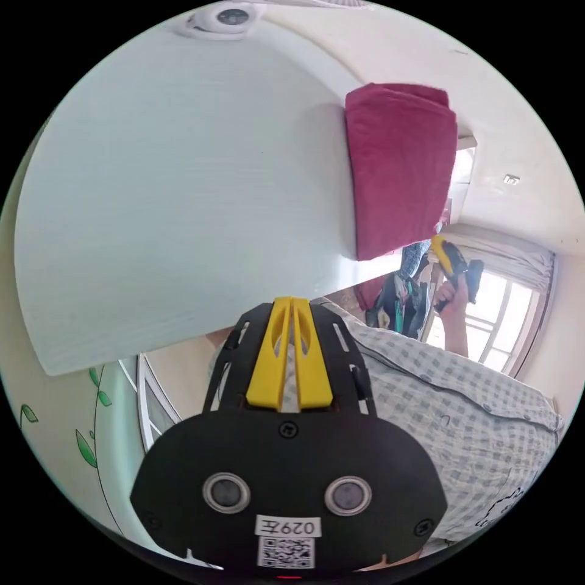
the point at 258,421 camera range (centimeters) ... 4.8
Distance (the point at 365,220, the point at 352,150) (centimeters) ... 16.3
camera-to-point at 352,150 distance (centimeters) ... 26.7
camera depth of the point at 365,220 (centimeters) ... 35.1
